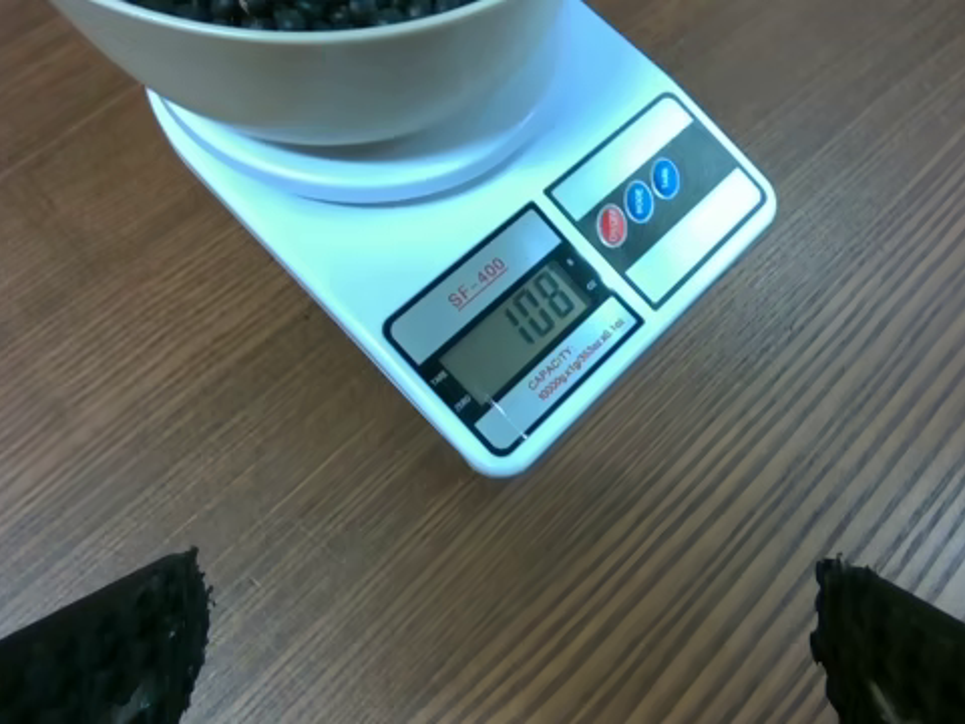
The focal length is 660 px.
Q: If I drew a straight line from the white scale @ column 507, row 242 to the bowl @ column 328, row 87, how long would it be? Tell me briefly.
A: My estimate is 8.1 centimeters.
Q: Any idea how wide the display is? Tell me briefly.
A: Just about 2.0 centimeters.
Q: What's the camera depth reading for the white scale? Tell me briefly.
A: Somewhere near 21.4 centimeters.
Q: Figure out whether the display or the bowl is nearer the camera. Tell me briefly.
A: The bowl.
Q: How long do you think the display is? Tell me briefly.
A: 5.0 centimeters, roughly.
